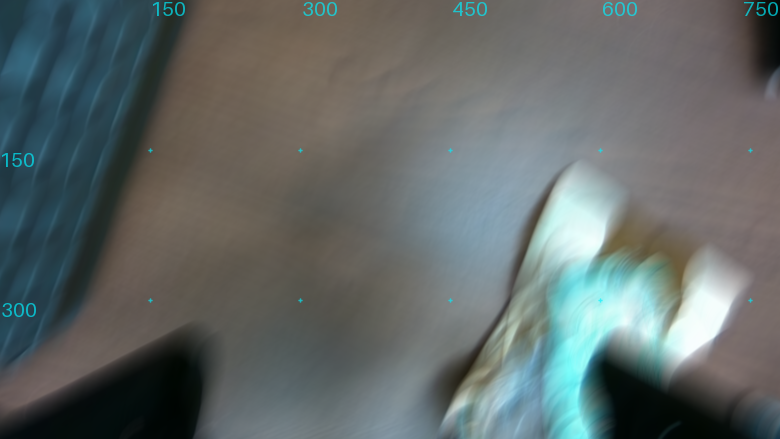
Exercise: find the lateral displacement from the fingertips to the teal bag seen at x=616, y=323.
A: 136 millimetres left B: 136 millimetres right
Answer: B
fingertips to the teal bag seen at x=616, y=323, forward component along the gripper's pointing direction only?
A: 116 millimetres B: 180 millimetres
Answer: A
